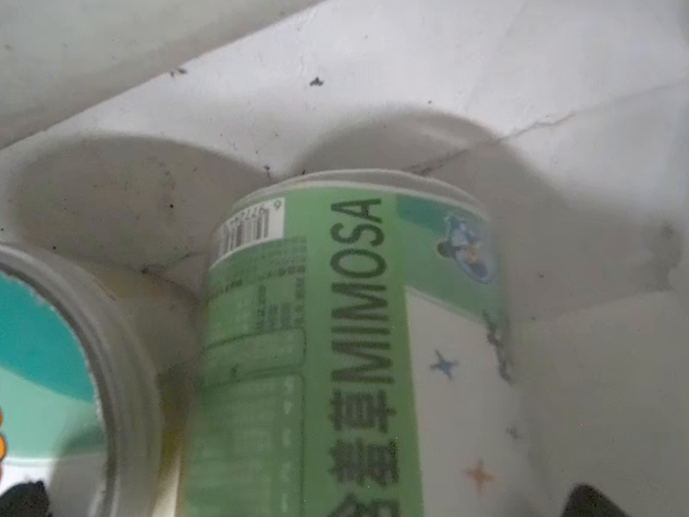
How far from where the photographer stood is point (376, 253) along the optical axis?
0.105 metres

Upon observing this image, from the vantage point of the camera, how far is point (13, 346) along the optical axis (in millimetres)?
96

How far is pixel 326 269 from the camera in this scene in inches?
4.09

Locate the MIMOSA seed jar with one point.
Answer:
(352,391)

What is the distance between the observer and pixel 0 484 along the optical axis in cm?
9.4

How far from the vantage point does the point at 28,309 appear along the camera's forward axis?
0.096 metres

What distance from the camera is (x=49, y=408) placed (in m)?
0.096
